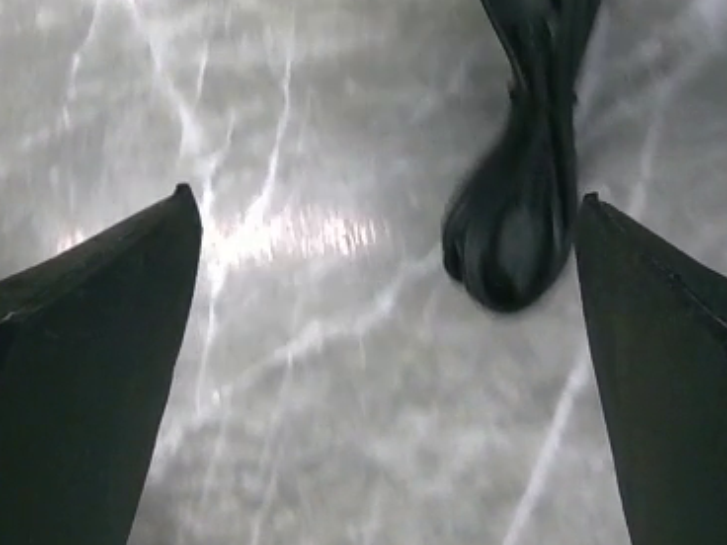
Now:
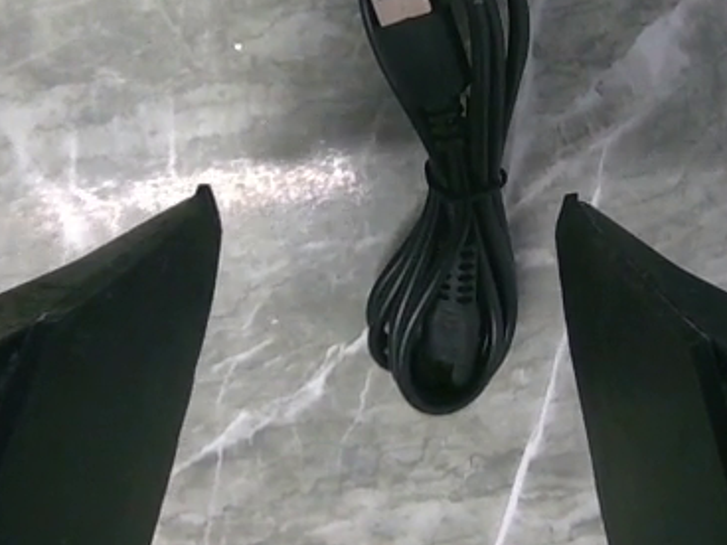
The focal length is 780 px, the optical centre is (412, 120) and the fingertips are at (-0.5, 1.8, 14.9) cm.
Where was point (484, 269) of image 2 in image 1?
[552, 181]
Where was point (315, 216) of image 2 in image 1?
[404, 136]
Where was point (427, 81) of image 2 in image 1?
[521, 5]
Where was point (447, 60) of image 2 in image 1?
out of view
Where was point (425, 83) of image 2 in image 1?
[519, 7]
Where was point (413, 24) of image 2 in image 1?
out of view
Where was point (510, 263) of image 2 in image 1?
[574, 181]
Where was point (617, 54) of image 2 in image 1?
[678, 9]
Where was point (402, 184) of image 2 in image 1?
[484, 113]
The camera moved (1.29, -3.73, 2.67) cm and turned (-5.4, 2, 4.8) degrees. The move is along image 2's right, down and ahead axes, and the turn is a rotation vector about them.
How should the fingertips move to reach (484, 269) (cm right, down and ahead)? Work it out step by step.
In image 1: (552, 181)
Lens distortion: small
Without the rotation = (552, 181) rotated by (5.4, -2, -4.8) degrees = (525, 97)
Parallax in y = 97 - 269 = -172 px
Pixels from centre = 97 - 120 = -23 px
Depth = (focal length * move down - pixels from centre * move ahead) / parallax = (780 * (-3.73) - (-23) * 2.67) / (-172) = (-2909.4 - (-61.41)) / (-172) = -2847.99 / (-172) = 16.6 cm
Right of the camera = (x - centre x) * depth / focal length = (484 - 412) * 16.6 / 780 = 1.5 cm
Down from the camera = (y - centre y) * depth / focal length = (269 - 120) * 16.6 / 780 = 3.2 cm
From the fingertips = (right, down, depth) - fingertips = (1.5, 3.2, 16.6) - (-0.5, 1.8, 14.9) = (2.0, 1.4, 1.7) cm
Would the fingertips close on that exact spot? no
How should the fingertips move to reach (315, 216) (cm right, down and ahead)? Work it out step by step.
In image 1: (404, 136)
Lens distortion: small
Without the rotation = (404, 136) rotated by (5.4, -2, -4.8) degrees = (375, 64)
Parallax in y = 64 - 216 = -152 px
Pixels from centre = 64 - 120 = -56 px
Depth = (focal length * move down - pixels from centre * move ahead) / parallax = (780 * (-3.73) - (-56) * 2.67) / (-152) = (-2909.4 - (-149.52)) / (-152) = -2759.88 / (-152) = 18.2 cm
Right of the camera = (x - centre x) * depth / focal length = (315 - 412) * 18.2 / 780 = -2.3 cm
Down from the camera = (y - centre y) * depth / focal length = (216 - 120) * 18.2 / 780 = 2.2 cm
From the fingertips = (right, down, depth) - fingertips = (-2.3, 2.2, 18.2) - (-0.5, 1.8, 14.9) = (-1.8, 0.4, 3.3) cm
Would the fingertips close on that exact spot? no
